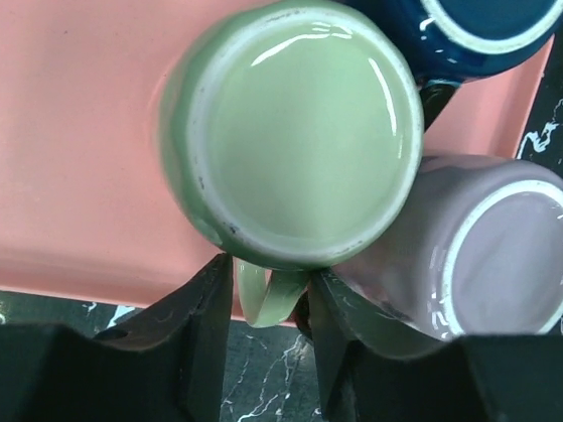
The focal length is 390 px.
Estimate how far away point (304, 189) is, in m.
0.11
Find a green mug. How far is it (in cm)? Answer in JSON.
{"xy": [291, 118], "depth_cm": 10.7}
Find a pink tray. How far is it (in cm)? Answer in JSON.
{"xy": [65, 213], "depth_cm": 17.4}
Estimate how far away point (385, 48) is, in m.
0.11
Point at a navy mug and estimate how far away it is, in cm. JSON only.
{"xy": [461, 26], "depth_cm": 12.1}
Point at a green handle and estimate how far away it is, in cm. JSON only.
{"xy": [269, 301], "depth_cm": 14.4}
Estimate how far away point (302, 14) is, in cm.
10.2
